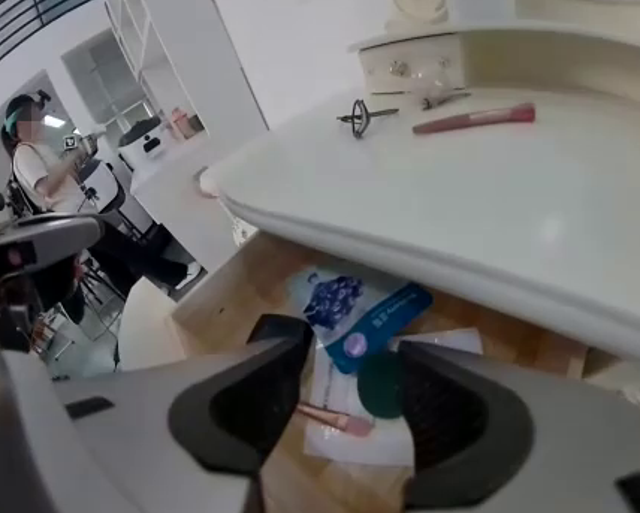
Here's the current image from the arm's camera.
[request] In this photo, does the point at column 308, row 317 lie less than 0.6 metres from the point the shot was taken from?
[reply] yes
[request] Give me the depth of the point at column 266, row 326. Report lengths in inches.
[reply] ~9.7 inches
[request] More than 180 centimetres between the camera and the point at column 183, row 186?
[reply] no
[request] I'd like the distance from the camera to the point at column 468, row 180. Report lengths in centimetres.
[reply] ~11.0 centimetres
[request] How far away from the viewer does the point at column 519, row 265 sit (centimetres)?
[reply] ~7.0 centimetres
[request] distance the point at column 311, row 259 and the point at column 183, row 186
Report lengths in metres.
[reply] ~0.755 metres
